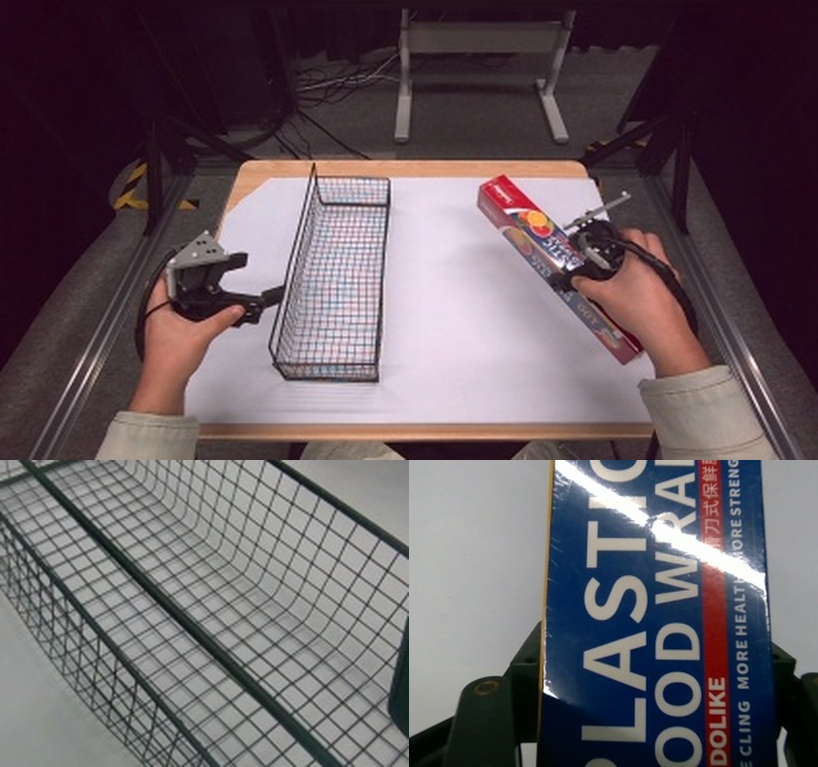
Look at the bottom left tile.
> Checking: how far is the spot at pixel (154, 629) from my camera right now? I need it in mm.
273 millimetres
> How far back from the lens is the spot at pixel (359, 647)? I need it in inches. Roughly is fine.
11 inches
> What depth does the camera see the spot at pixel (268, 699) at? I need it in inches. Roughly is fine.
5 inches
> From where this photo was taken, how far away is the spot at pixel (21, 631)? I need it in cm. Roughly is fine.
26 centimetres
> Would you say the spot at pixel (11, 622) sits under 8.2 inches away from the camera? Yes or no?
no
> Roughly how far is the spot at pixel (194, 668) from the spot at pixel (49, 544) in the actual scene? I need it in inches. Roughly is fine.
5 inches
